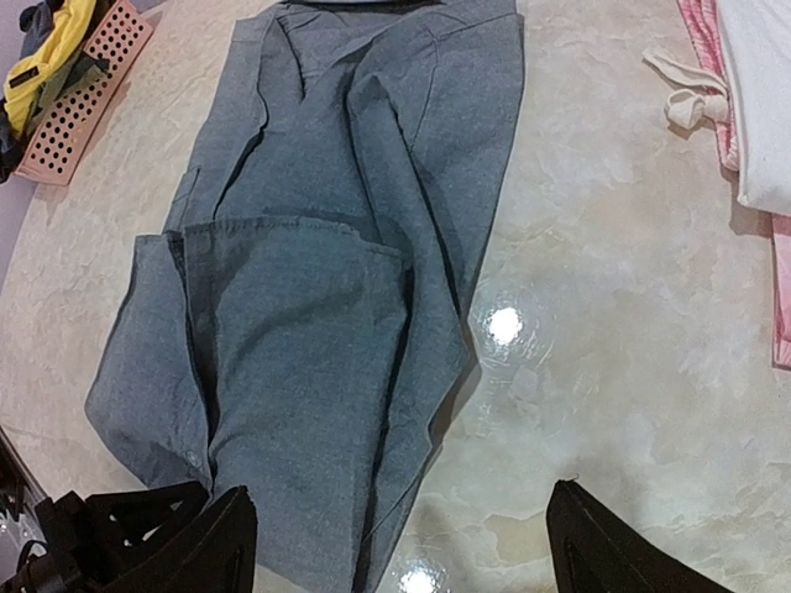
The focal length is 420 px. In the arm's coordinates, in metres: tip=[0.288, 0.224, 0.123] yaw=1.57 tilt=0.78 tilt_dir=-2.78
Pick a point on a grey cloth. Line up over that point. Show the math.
Grey cloth: pixel (284, 358)
Going straight down, the gripper lands at: (479, 460)
Error right in the image ≈ -0.098 m
Error up in the image ≈ 0.055 m
Image right, in the arm's axes = (cos(yaw), sin(yaw)) = (cos(1.57), sin(1.57)) = (0.001, 1.000)
Image up, in the arm's axes = (-sin(yaw), cos(yaw)) = (-1.000, 0.001)
Move = error right × image right + error up × image up = -0.098 × (0.001, 1.000) + 0.055 × (-1.000, 0.001) = (-0.055, -0.098) m
Goal = tip + move = (0.288, 0.224) + (-0.055, -0.098) = (0.233, 0.126) m
Distance to move = √((-0.055)² + (-0.098)²) = 0.112 m
Lined up before the move (within 0.02 m)? 0.112 ≥ 0.02, so no
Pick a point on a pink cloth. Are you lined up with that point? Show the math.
Pink cloth: pixel (710, 50)
Going straight down, the gripper lands at: (479, 460)
Error right in the image ≈ 0.186 m
Error up in the image ≈ 0.228 m
Image right, in the arm's axes = (cos(yaw), sin(yaw)) = (cos(1.57), sin(1.57)) = (0.001, 1.000)
Image up, in the arm's axes = (-sin(yaw), cos(yaw)) = (-1.000, 0.001)
Move = error right × image right + error up × image up = 0.186 × (0.001, 1.000) + 0.228 × (-1.000, 0.001) = (-0.228, 0.186) m
Goal = tip + move = (0.288, 0.224) + (-0.228, 0.186) = (0.060, 0.410) m
Distance to move = √((-0.228)² + 0.186²) = 0.294 m
Lined up (within 0.02 m)? 0.294 ≥ 0.02, so no
